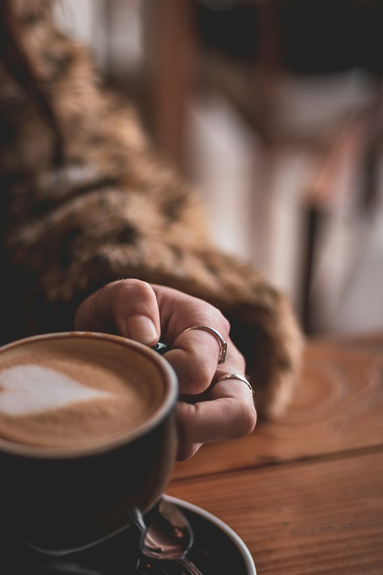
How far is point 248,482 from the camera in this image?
1.77ft

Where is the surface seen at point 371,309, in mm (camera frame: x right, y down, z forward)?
(387, 48, 1588)

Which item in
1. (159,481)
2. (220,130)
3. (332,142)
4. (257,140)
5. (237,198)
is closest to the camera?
(159,481)

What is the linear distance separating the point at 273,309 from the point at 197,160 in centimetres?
284

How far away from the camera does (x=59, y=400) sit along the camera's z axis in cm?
37

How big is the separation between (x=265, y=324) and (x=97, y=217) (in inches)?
7.3

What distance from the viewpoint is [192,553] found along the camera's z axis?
0.43 metres

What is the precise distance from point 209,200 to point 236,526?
2.48 metres

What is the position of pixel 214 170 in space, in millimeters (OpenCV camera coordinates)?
(101, -527, 3329)

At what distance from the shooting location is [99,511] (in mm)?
354

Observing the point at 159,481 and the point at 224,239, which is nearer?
the point at 159,481

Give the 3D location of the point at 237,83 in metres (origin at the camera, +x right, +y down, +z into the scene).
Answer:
(0.14, -0.60, 2.18)

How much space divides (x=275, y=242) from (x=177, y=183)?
1.72m

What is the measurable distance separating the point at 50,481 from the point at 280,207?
2553 millimetres

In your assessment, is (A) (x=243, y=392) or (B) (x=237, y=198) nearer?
(A) (x=243, y=392)

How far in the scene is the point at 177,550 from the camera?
43 cm

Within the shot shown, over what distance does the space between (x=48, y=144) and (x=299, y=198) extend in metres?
0.83

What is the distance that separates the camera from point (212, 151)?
3.58m

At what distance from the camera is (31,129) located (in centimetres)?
81

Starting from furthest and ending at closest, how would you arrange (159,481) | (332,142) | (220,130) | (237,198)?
(220,130), (237,198), (332,142), (159,481)

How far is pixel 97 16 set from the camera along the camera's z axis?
2.88m

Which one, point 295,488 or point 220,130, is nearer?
point 295,488

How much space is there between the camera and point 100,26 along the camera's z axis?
299cm
